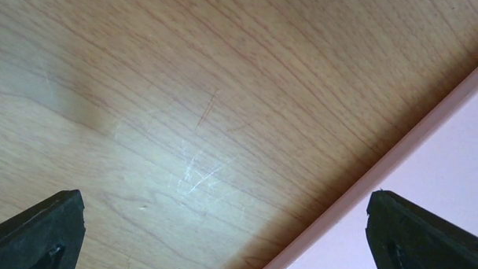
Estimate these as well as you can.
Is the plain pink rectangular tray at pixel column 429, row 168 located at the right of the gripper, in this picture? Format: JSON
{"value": true}
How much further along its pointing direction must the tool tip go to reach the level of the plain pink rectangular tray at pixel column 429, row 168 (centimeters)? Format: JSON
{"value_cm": 5.9}
